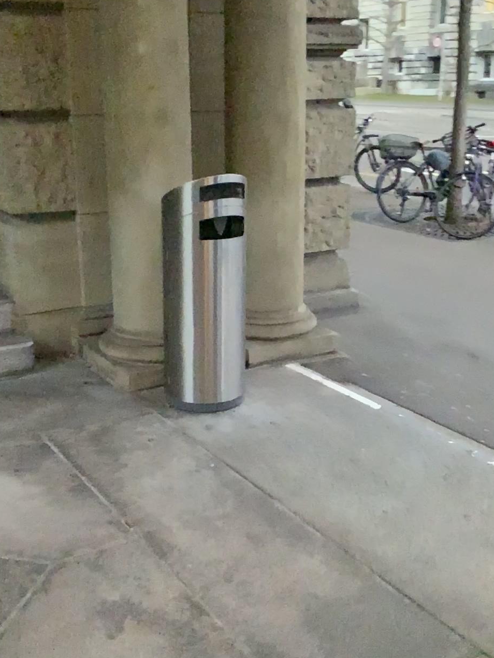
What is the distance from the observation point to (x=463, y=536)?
2.78 metres

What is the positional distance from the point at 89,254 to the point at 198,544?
2.01 metres

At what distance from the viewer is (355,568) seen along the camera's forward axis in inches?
102

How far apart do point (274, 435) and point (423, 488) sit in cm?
69

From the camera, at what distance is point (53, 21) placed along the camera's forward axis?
4.13 metres

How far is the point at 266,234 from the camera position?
4.36 metres

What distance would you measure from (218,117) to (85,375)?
4.68 ft

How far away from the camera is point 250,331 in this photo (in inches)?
178

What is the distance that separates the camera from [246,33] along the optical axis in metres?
4.14

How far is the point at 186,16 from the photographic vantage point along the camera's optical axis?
3.87 metres

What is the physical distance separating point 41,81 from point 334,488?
252 centimetres

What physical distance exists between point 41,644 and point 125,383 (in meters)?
1.86

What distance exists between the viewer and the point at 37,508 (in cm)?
295

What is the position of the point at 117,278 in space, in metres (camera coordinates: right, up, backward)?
(-0.63, 0.24, -4.13)

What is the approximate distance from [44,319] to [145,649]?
2.60m

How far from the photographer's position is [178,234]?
360 cm

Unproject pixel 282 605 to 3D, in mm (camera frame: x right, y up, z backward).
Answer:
(99, -771, -2422)

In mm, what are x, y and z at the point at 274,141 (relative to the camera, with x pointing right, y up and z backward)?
(139, 940, -4268)
